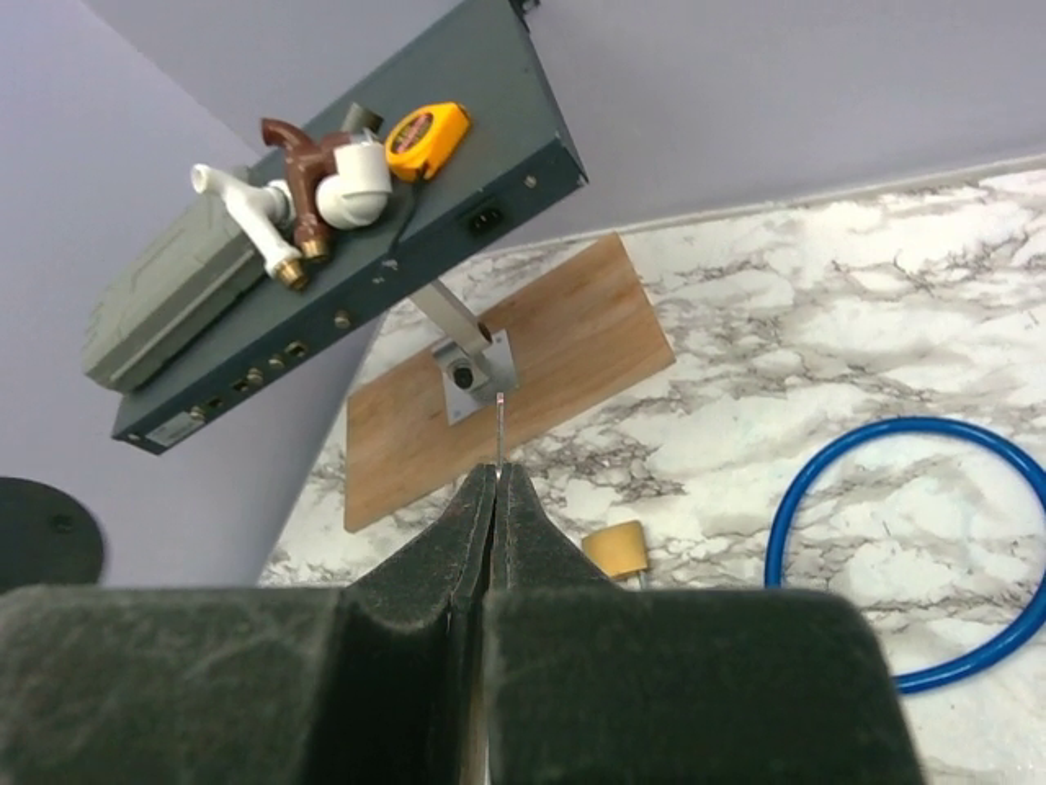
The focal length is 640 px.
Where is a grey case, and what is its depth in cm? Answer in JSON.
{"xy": [187, 278], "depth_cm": 49.2}
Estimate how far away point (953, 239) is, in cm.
55.4
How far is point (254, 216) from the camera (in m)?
0.462
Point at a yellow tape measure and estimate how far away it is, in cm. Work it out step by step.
Pixel: (422, 139)
Edges: (394, 174), (455, 103)
Apparent span = √((455 − 394)² + (174 − 103)²) = 94 px
True span ≈ 6.4 cm
Depth = focal length × true span ÷ apparent span = 640 × 6.4 ÷ 94 = 43.6 cm
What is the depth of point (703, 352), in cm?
63.8
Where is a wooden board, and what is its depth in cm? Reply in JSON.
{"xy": [585, 339], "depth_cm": 72.0}
